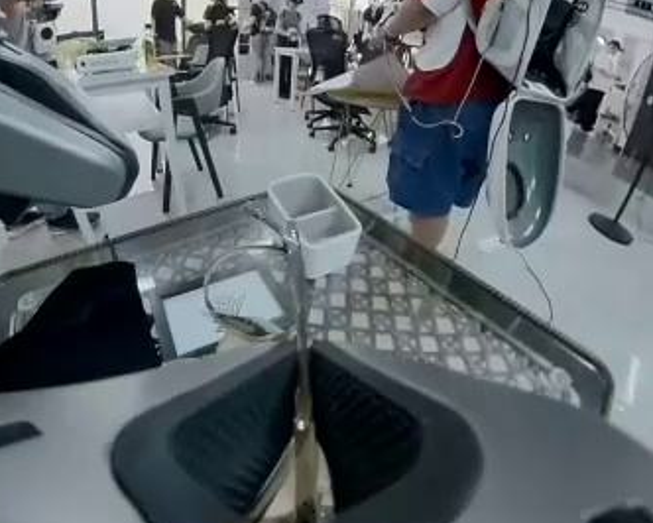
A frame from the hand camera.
i need the depth for the red shirt near column 455, row 36
(in inches)
=> 24.7 in
What is the distance between the camera and point column 541, row 187? (in inches)
=> 30.9 in
Estimate the distance between the camera and point column 425, row 6. (in inches)
=> 22.5 in
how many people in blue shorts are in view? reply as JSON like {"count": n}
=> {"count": 1}
Depth to point column 286, row 217, please. (in inches)
=> 15.0 in
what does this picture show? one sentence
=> A gripper's view of a patterned tray with a white divided container and other items, in a busy white-floored room with people and office chairs.
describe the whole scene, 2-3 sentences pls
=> A dark gripper is holding a thin object with a rounded loop over a dark-rimmed tray with a patterned surface. On the tray are a white two-compartment container, a flat white rectangular item and something black on the left. Behind it is a bright room with a white floor, desks, chairs, several people and robot-like equipment.
